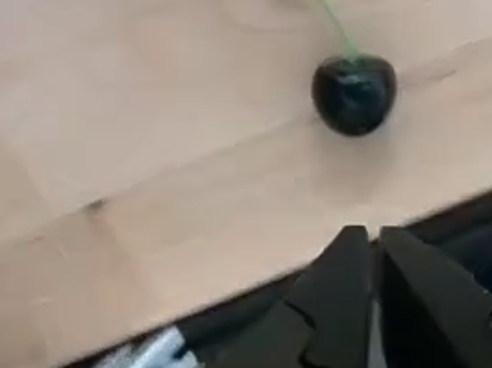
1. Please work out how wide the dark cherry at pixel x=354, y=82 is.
2.5cm
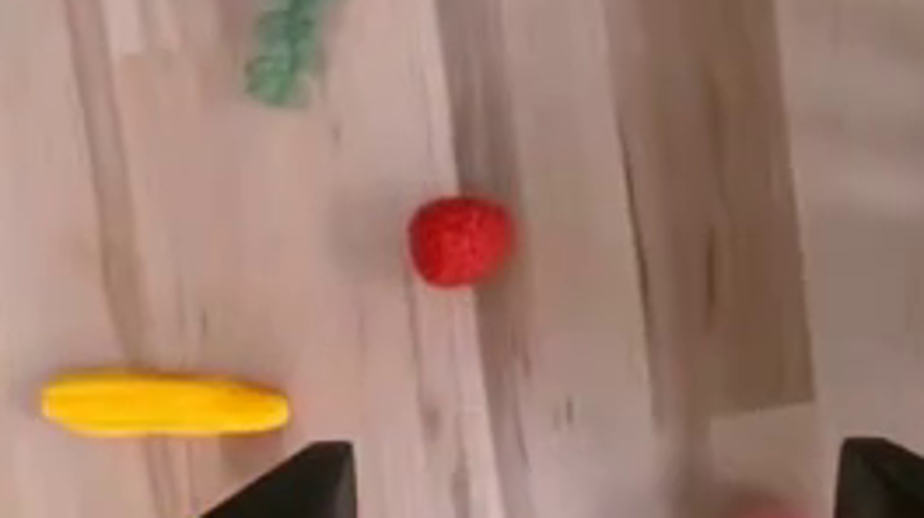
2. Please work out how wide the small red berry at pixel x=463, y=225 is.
2.6cm
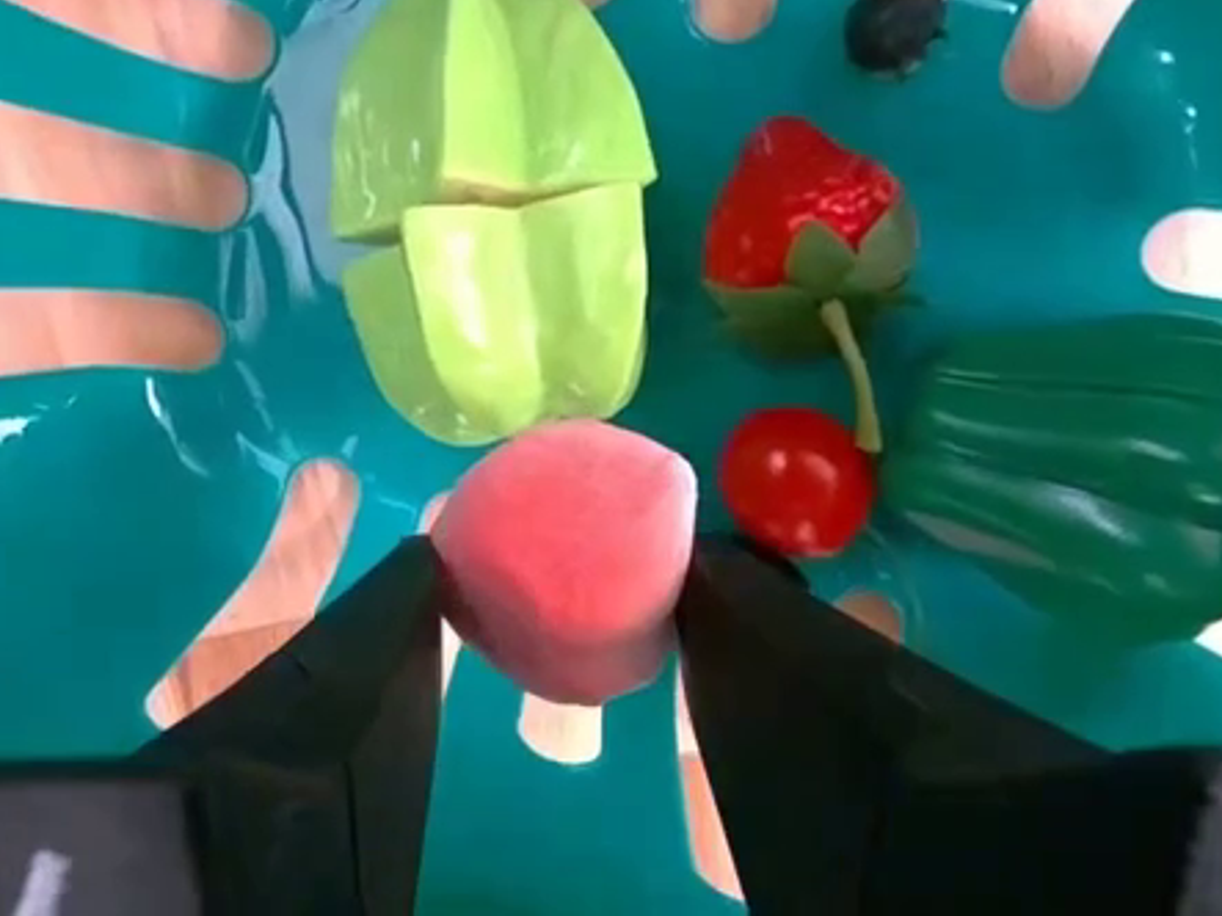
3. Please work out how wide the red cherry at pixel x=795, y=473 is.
2.4cm
